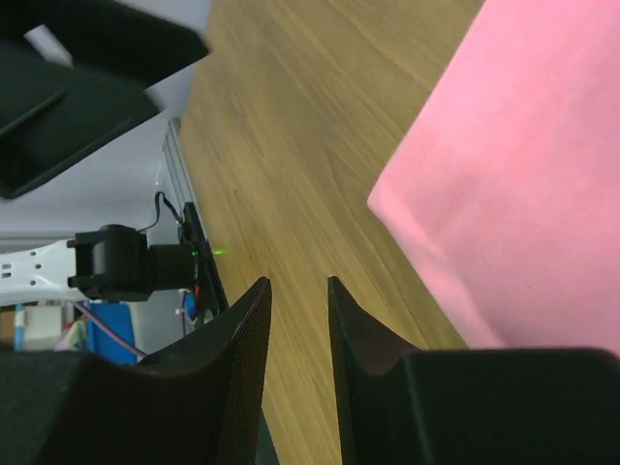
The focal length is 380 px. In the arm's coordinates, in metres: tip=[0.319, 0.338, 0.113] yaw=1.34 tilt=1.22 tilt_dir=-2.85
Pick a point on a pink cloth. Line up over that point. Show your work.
Pink cloth: pixel (496, 194)
Where the gripper would land: (427, 278)
Gap right in the image ≈ 0.041 m
Gap up in the image ≈ 0.037 m
Image right, in the arm's axes = (cos(yaw), sin(yaw)) = (cos(1.34), sin(1.34)) = (0.229, 0.973)
Image up, in the arm's axes = (-sin(yaw), cos(yaw)) = (-0.973, 0.229)
Move = gap right × image right + gap up × image up = 0.041 × (0.229, 0.973) + 0.037 × (-0.973, 0.229) = (-0.027, 0.048) m
New position = tip + move = (0.319, 0.338) + (-0.027, 0.048) = (0.292, 0.386) m
Length of the move = √((-0.027)² + 0.048²) = 0.055 m
Lined up to begin with (within 0.02 m)? 0.055 ≥ 0.02, so no
